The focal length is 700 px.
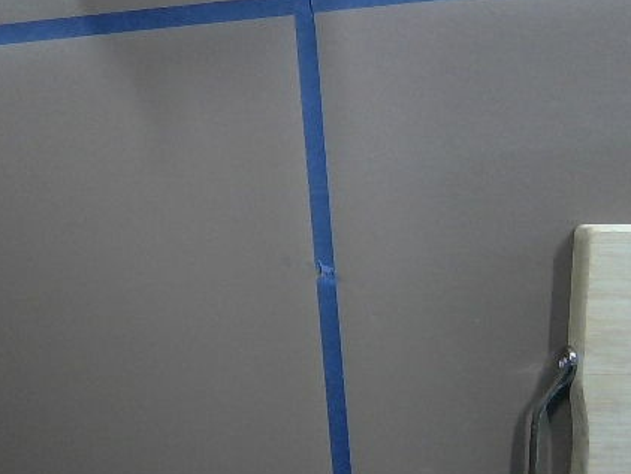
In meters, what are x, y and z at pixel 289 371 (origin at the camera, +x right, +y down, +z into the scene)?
(-0.014, 0.072, 0.369)

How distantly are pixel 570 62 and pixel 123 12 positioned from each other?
0.740ft

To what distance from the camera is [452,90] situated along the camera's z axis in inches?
14.19

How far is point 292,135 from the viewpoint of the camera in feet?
1.176

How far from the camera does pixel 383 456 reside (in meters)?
0.375

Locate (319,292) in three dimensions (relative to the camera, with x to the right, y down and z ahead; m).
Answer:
(0.002, 0.029, 0.366)

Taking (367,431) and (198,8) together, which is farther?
(367,431)

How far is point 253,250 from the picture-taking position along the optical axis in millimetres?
362

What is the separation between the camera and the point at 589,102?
14.34 inches

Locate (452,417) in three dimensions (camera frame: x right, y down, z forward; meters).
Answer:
(0.072, 0.096, 0.375)

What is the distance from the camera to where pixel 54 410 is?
364 mm

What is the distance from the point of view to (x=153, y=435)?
1.207 ft

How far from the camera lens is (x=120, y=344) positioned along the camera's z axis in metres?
0.363

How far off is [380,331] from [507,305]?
0.067 metres

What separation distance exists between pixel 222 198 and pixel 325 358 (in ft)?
0.330

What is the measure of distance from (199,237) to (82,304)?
0.072 meters

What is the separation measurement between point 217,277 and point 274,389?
6.7 centimetres

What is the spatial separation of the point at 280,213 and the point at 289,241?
0.61 inches

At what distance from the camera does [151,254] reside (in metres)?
0.360
